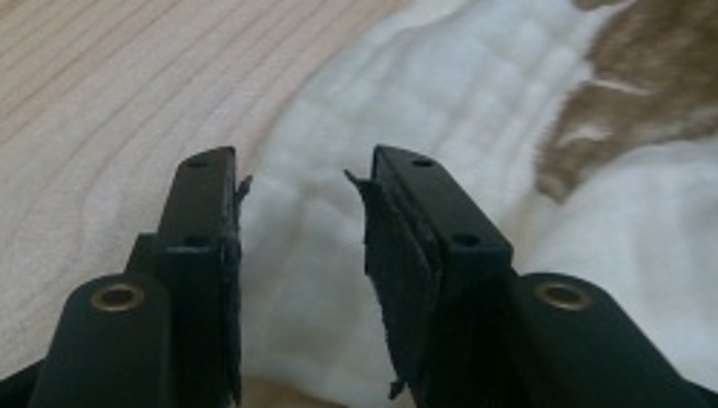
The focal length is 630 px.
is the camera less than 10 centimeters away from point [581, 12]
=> No
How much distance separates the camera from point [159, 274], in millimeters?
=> Around 75 millimeters
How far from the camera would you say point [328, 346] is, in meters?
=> Around 0.116 meters
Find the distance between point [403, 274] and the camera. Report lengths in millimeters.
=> Around 90 millimeters
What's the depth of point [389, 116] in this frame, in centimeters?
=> Around 12.0 centimeters
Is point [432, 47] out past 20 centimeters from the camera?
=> No
